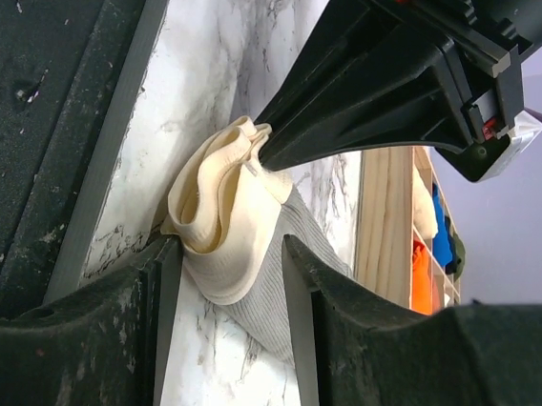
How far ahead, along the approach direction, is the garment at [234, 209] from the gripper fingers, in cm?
Still 1.1 centimeters.
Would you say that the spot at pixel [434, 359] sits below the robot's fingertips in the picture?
Yes.
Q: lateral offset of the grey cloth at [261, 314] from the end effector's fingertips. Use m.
It's 0.014 meters right.
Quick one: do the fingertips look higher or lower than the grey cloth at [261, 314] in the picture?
In the picture, the fingertips appear higher than the grey cloth at [261, 314].
